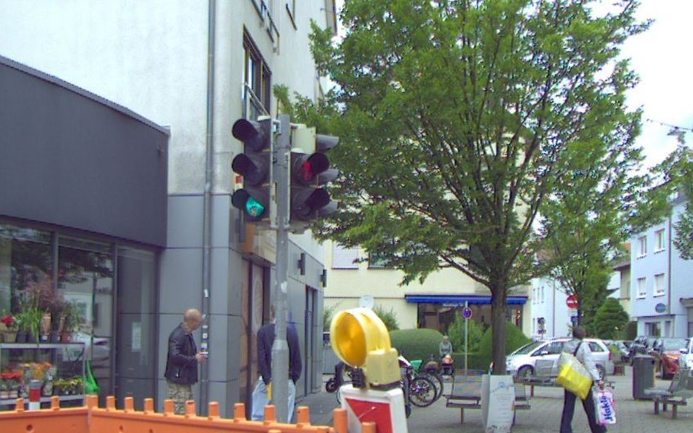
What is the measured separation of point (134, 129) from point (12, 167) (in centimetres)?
270

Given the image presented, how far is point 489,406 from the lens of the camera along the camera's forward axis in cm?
1232

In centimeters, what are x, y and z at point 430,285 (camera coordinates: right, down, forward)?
(374, 308, 3858)

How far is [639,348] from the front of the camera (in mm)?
20461

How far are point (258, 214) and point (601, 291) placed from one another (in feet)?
257

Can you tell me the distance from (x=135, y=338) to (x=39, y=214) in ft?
10.6

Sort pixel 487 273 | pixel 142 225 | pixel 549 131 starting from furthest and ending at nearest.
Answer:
pixel 487 273
pixel 142 225
pixel 549 131

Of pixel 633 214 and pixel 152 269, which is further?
pixel 633 214

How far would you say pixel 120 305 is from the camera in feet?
40.3

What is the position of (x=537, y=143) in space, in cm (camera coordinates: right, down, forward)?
(235, -85, 1104)

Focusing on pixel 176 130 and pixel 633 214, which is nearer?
pixel 176 130

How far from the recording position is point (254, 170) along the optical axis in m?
7.25

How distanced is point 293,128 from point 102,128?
4.11 meters

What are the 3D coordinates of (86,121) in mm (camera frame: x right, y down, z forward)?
(-3339, -1186, 10247)

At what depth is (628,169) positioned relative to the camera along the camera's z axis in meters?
14.2

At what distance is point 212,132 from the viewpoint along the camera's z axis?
12.5 m

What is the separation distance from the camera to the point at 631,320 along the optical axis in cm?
6194

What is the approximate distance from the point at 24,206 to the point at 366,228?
4.18 m

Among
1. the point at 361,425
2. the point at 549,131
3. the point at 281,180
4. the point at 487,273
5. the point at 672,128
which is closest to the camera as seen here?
the point at 361,425

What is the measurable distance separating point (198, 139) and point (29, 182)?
3.58 metres

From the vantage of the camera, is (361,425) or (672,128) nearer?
(361,425)

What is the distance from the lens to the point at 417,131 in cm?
1127

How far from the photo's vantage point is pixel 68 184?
9.87 meters
